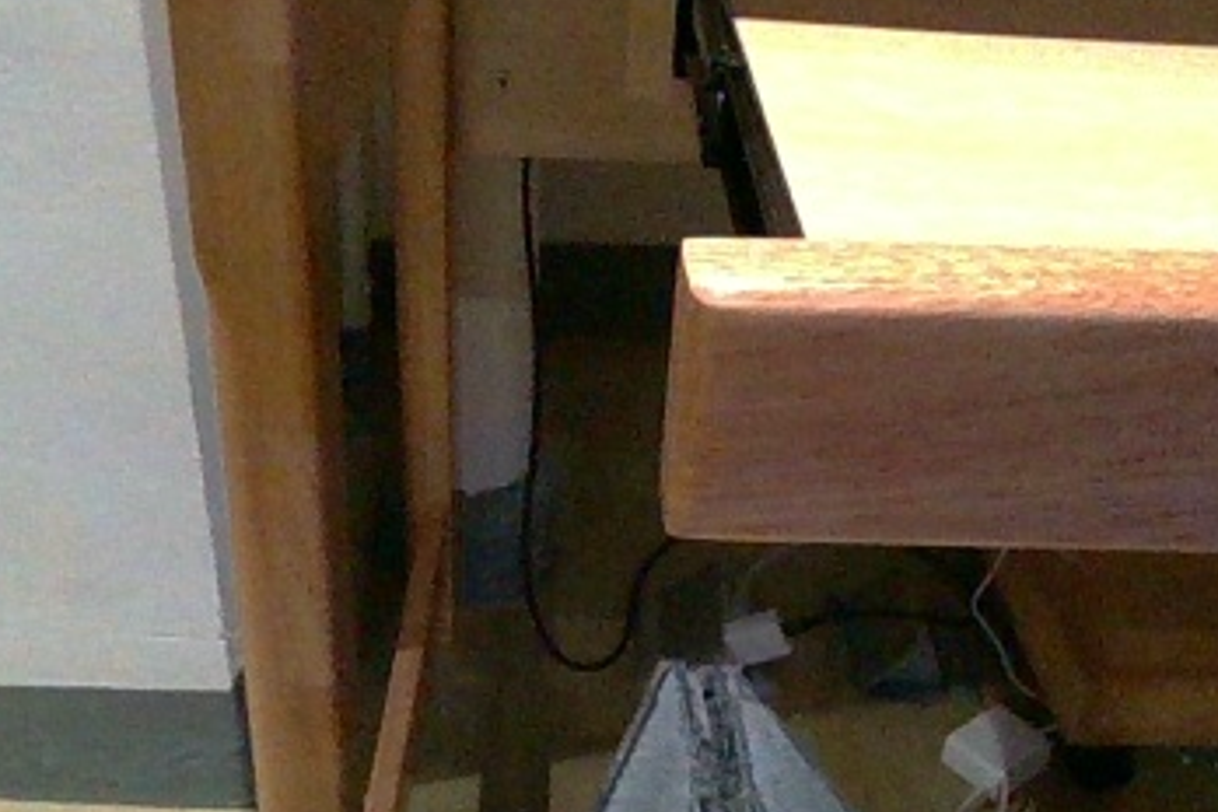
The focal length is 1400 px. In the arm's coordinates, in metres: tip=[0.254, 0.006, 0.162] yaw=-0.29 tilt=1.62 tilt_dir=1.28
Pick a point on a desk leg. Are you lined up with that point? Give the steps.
Desk leg: pixel (271, 505)
Spot straight below the gripper: below the picture
Error right in the picture ≈ -0.110 m
Error up in the picture ≈ 0.353 m
Picture right, in the arm's axes = (cos(yaw), sin(yaw)) = (cos(-0.29), sin(-0.29)) = (0.958, -0.286)
Picture up, in the arm's axes = (-sin(yaw), cos(yaw)) = (0.286, 0.958)
Move = error right × picture right + error up × picture up = -0.110 × (0.958, -0.286) + 0.353 × (0.286, 0.958) = (-0.004, 0.370) m
Goal = tip + move = (0.254, 0.006) + (-0.004, 0.370) = (0.250, 0.376) m
Distance to move = √((-0.004)² + 0.370²) = 0.370 m
Lined up (within 0.02 m)? 0.370 ≥ 0.02, so no
